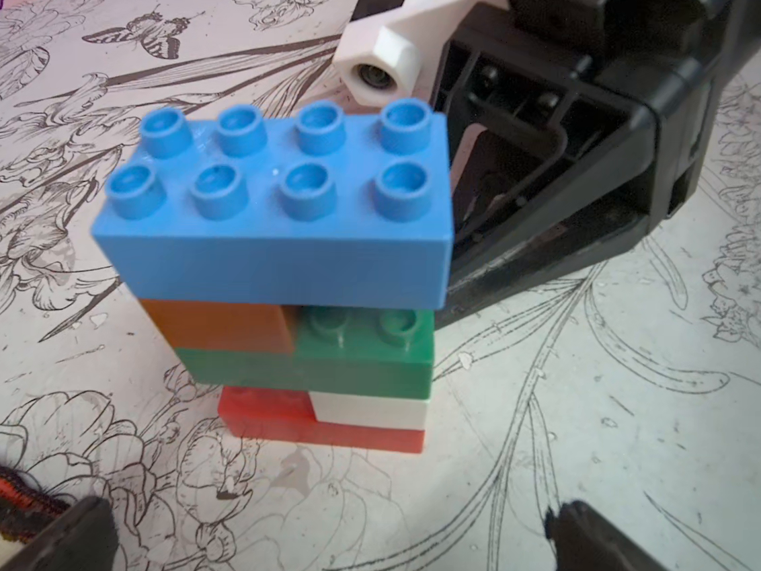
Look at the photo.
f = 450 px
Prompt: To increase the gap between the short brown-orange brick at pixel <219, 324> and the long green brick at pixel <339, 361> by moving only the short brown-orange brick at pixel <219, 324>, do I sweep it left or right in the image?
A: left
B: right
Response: A: left

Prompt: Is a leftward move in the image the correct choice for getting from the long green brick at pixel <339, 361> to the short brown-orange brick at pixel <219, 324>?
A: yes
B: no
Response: A: yes

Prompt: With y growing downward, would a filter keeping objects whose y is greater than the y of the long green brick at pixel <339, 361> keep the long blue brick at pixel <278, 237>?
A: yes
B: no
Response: B: no

